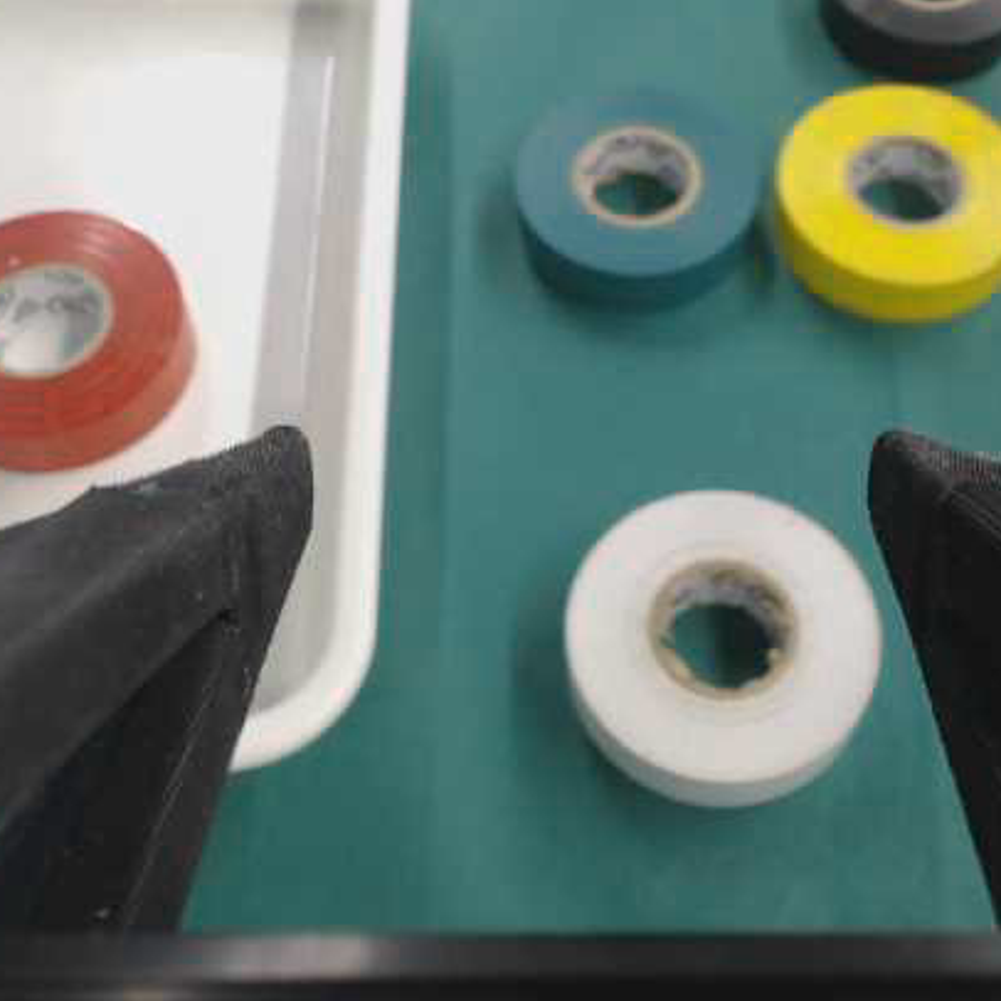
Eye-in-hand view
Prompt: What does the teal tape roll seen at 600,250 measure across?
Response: 7cm.

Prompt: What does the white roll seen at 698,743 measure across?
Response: 8cm.

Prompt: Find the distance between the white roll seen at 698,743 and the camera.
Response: 37cm.

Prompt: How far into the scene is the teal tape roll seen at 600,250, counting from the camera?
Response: 45cm.

